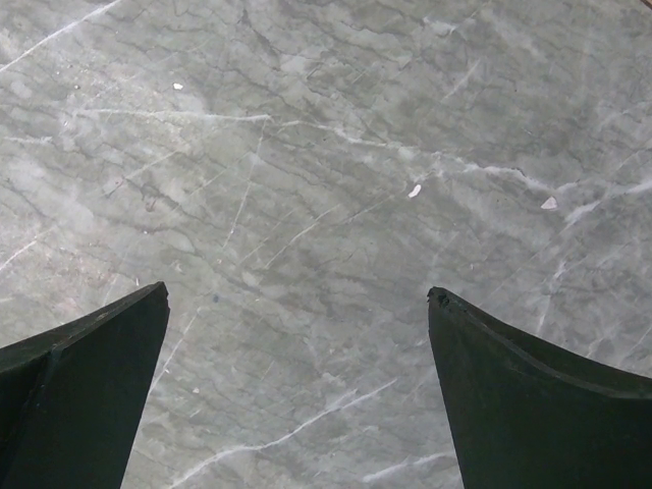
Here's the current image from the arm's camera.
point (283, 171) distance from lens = 9 in
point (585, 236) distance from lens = 10 in
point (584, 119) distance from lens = 9 in
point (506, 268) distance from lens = 9 in
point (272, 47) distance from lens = 9 in
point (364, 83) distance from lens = 9 in
